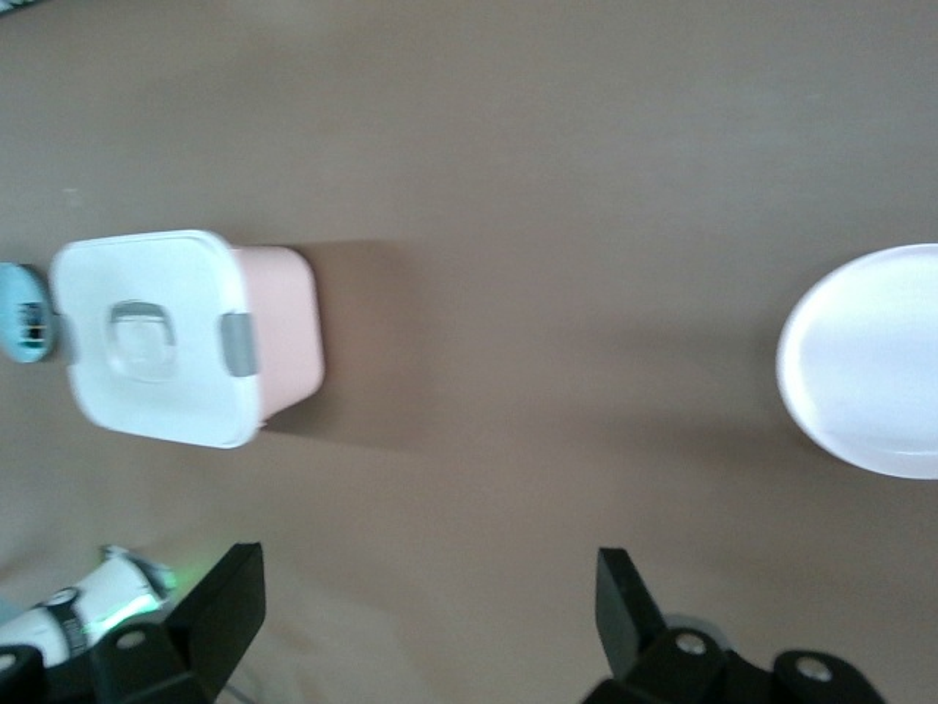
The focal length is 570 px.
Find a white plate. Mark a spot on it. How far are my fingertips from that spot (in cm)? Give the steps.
Where the fingertips would meet: at (435, 561), depth ≈ 16.4 cm
White plate: at (858, 348), depth ≈ 46.1 cm
Forward = object depth − fingertip depth = 46.1 − 16.4 = 29.7 cm
Right of the fingertips ≈ 32.7 cm
Down from the fingertips ≈ -6.5 cm
Distance = √(forward² + right² + down²) = √(29.7² + 32.7² + (-6.5)²) = 44.7 cm
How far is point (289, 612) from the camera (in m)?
0.869
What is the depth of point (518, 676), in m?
0.692
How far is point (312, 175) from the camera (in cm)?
68.4
